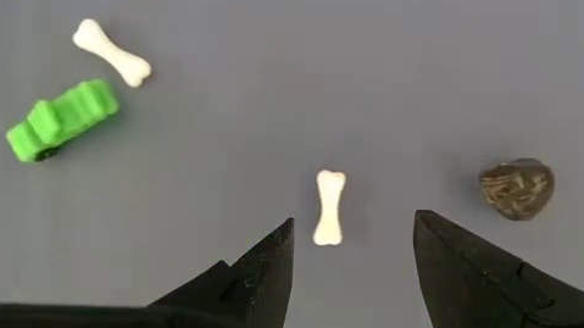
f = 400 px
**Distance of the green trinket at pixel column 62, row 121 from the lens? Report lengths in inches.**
Approximately 4.6 inches.

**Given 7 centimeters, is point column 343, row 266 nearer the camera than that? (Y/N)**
N

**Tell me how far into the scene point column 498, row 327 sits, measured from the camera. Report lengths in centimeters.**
It's roughly 6.3 centimeters from the lens.

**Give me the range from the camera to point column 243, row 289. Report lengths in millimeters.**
It's about 63 millimeters away.

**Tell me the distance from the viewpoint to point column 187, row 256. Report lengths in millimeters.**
Estimated at 135 millimeters.

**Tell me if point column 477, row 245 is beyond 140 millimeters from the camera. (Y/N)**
N

